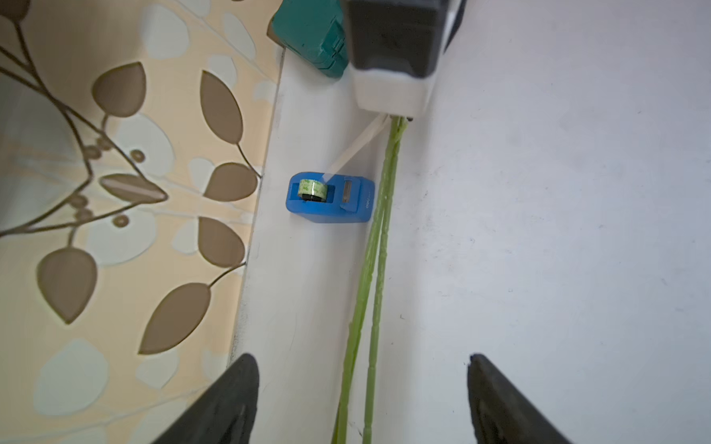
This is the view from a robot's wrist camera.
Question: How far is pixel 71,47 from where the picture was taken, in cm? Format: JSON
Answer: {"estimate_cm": 33.7}

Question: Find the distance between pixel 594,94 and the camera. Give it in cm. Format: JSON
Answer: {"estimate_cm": 22.4}

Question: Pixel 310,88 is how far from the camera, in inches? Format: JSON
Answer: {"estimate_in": 18.6}

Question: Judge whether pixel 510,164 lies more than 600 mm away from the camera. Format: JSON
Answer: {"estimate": false}

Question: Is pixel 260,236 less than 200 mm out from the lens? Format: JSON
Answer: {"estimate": false}

